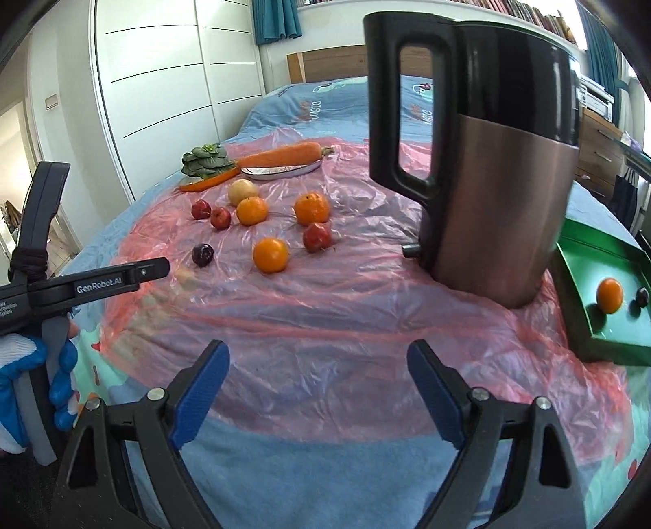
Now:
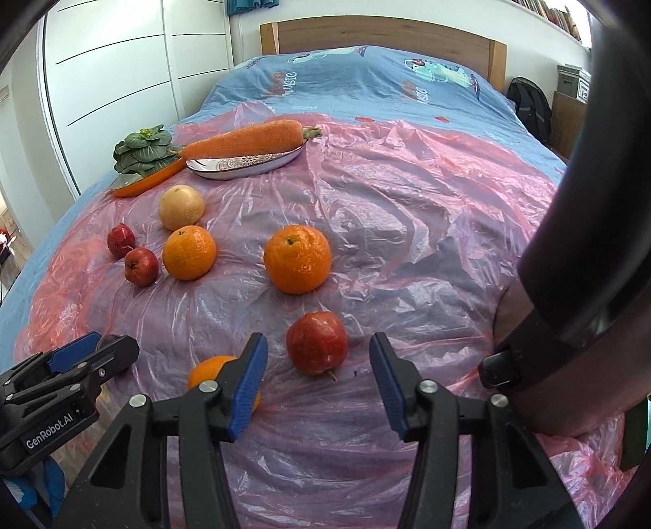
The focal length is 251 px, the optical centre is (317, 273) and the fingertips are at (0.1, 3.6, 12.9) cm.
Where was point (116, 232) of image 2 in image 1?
[199, 203]
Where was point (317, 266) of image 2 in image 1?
[320, 209]
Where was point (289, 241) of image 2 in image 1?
[306, 197]
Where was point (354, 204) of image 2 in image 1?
[346, 187]
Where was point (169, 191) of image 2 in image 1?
[236, 182]
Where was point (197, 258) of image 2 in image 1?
[258, 211]
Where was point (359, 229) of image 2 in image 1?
[345, 197]
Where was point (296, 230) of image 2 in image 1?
[310, 193]
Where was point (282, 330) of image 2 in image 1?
[301, 237]
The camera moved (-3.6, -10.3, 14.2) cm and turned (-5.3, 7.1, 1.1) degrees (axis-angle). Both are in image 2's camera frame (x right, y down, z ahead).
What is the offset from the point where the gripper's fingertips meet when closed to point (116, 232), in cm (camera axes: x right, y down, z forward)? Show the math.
Match in image 1: (199, 203)
Lens distortion: significant, but it mostly cancels in the depth
Without the rotation = (199, 203) rotated by (5.3, -7.1, -1.1) degrees = (152, 174)
Shift in y = 174 − 232 = -58 px
Pixels from centre = 174 − 273 = -99 px
Depth = (focal length × move down − pixels from centre × move ahead) ÷ shift = (251 × (-10.3) − (-99) × 14.2) ÷ (-58) = (-2585.3 − (-1405.8)) ÷ (-58) = -1179.5 ÷ (-58) = 20.3 cm
Right of the camera ≈ -21.7 cm
Down from the camera ≈ -4.4 cm
Offset = (right, down, depth) − fingertips = (-21.7, -4.4, 20.3) − (0.1, 3.6, 12.9) = (-21.8, -8.0, 7.4) cm
Between the fingers? no
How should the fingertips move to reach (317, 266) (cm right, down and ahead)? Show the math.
Match in image 1: (320, 209)
Lens distortion: small
Without the rotation = (320, 209) rotated by (5.3, -7.1, -1.1) degrees = (287, 183)
Shift in y = 183 − 266 = -83 px
Pixels from centre = 183 − 273 = -90 px
Depth = (focal length × move down − pixels from centre × move ahead) ÷ shift = (251 × (-10.3) − (-90) × 14.2) ÷ (-83) = (-2585.3 − (-1278)) ÷ (-83) = -1307.3 ÷ (-83) = 15.8 cm
Right of the camera = (x − centre x) × depth ÷ focal length = (317 − 317) × 15.8 ÷ 251 = 0.0 cm
Down from the camera = (y − centre y) × depth ÷ focal length = (266 − 273) × 15.8 ÷ 251 = -0.4 cm
Offset = (right, down, depth) − fingertips = (0.0, -0.4, 15.8) − (0.1, 3.6, 12.9) = (-0.1, -4.0, 2.9) cm
Between the fingers? no
